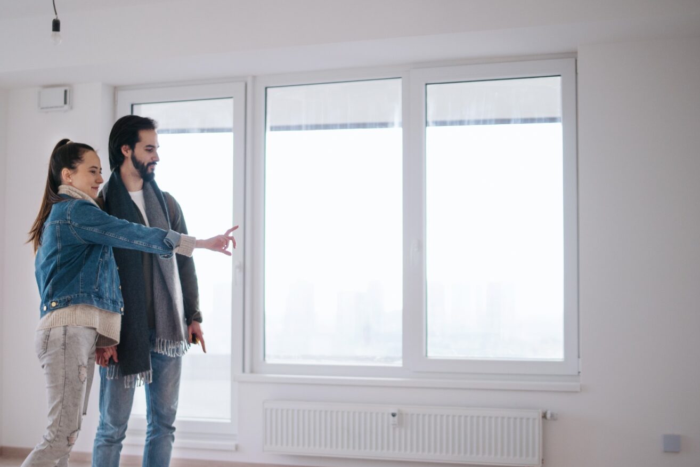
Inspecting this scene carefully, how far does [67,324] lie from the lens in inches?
117

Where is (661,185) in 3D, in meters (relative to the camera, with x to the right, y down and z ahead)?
(1.53, -0.23, 4.45)

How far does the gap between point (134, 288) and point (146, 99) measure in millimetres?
2390

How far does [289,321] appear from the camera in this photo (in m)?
5.14

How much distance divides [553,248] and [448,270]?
1.86 feet

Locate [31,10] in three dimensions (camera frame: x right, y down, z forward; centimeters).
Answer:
(-185, -129, 511)

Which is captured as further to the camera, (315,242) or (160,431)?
(315,242)

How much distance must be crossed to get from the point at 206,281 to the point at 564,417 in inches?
86.6

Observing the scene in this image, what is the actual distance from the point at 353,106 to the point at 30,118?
2.07m

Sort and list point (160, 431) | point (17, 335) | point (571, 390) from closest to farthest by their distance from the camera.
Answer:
point (160, 431), point (571, 390), point (17, 335)

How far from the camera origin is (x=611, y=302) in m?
4.46

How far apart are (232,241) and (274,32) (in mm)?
1736

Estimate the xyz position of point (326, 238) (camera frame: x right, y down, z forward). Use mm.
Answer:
(-139, 27, 5128)

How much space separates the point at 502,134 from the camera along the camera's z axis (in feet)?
16.0

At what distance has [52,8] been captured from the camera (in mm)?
5085

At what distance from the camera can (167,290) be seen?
349cm

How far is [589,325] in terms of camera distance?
4.47 m

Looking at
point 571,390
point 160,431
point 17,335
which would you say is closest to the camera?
point 160,431

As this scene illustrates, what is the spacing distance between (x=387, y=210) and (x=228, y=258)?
1003 millimetres

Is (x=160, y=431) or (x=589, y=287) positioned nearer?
(x=160, y=431)

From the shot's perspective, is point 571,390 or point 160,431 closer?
point 160,431

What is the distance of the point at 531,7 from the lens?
4378 mm

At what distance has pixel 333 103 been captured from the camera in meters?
5.20
